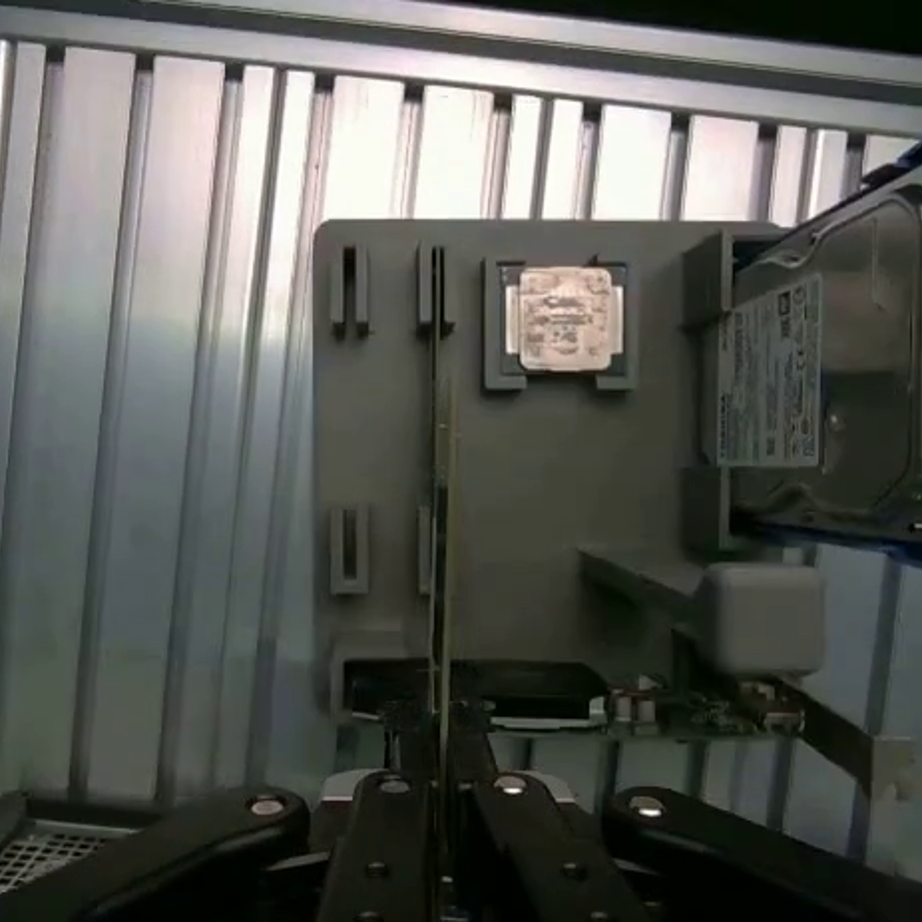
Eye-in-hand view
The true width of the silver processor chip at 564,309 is 0.049 m.
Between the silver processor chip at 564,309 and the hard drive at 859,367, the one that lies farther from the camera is the silver processor chip.
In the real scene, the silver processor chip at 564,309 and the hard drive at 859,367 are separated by 0.125 m, point to point.
